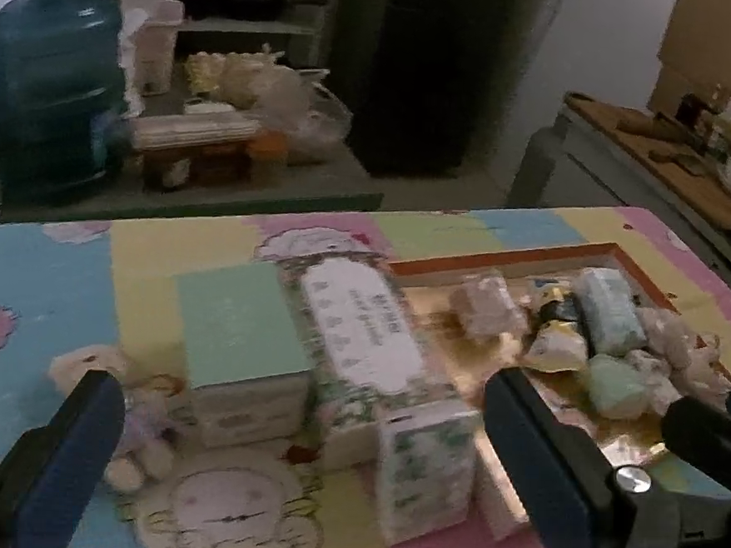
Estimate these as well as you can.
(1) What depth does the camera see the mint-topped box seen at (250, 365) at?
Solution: Roughly 261 millimetres
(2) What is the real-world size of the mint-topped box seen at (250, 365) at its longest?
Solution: Roughly 107 millimetres
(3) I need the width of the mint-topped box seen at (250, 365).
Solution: Roughly 63 millimetres
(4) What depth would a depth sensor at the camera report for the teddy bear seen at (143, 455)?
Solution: Roughly 252 millimetres
